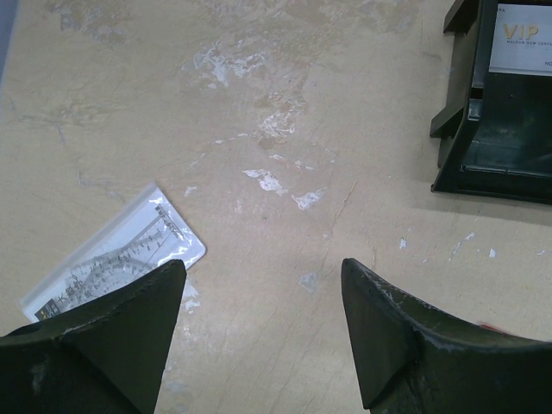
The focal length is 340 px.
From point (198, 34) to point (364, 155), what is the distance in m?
0.191

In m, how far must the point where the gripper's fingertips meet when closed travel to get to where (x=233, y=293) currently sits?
0.159

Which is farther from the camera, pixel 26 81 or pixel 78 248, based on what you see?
pixel 26 81

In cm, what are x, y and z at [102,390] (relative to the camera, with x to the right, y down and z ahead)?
(-4.1, 4.2, 7.7)

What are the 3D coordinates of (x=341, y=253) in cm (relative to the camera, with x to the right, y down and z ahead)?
(5.2, 3.7, 28.5)

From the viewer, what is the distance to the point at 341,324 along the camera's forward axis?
11.12 inches

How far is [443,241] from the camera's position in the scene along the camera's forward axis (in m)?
0.275

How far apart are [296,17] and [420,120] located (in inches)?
5.69

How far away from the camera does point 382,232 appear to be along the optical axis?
0.925ft

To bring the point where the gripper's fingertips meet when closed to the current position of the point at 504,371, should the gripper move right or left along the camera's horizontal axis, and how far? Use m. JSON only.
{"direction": "right", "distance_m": 0.041}

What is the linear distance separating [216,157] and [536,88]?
0.272 metres

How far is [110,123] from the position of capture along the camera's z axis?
12.57 inches

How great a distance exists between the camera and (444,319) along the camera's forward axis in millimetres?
81

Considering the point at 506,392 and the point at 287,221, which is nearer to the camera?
the point at 506,392

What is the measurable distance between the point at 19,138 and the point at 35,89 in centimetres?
5.2

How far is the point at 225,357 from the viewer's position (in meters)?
0.293

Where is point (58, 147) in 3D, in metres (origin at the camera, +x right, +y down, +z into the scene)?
(-0.218, -0.061, 0.325)

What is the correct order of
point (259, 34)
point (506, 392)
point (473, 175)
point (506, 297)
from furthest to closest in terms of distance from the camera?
point (259, 34) > point (506, 297) > point (473, 175) > point (506, 392)

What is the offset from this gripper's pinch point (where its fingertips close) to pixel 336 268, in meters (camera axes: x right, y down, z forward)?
(0.056, 0.025, 0.137)

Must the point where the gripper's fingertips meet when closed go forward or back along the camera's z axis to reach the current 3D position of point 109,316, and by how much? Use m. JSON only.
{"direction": "back", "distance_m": 0.065}

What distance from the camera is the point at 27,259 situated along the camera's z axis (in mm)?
322

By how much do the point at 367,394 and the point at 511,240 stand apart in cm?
23.0

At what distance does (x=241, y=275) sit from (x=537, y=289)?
24.1 centimetres

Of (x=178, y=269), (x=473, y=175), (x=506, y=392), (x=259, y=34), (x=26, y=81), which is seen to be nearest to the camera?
(x=506, y=392)

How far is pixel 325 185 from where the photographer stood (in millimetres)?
290

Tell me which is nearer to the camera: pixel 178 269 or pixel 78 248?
pixel 178 269

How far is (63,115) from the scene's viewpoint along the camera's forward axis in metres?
0.326
